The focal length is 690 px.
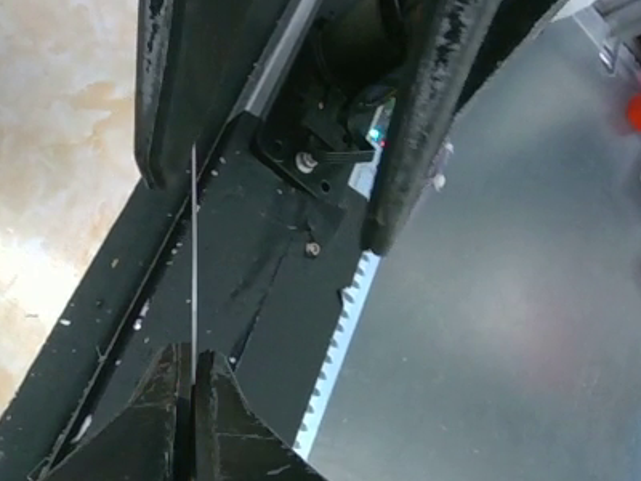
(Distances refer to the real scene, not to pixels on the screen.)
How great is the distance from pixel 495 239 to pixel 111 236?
31.3 cm

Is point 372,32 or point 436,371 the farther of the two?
point 436,371

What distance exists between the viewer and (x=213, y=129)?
0.40 meters

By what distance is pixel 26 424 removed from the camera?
0.29m

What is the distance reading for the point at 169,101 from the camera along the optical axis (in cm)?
10.8

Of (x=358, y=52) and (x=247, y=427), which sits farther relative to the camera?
(x=358, y=52)

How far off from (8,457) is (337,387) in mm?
197

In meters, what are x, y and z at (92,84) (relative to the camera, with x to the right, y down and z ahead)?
(-0.120, -0.082, 0.352)

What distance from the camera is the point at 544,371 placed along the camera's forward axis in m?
0.56

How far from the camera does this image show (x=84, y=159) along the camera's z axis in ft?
1.12

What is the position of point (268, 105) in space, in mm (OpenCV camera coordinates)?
(-33, -81, 424)

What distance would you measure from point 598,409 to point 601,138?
9.77 inches

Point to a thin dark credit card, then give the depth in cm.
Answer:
(193, 255), 37.0 cm

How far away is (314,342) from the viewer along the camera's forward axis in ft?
1.35

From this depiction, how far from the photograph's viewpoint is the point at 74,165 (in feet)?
1.10

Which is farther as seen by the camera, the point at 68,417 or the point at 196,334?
the point at 196,334

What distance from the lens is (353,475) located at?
411 millimetres

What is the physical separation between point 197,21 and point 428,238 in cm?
40.3
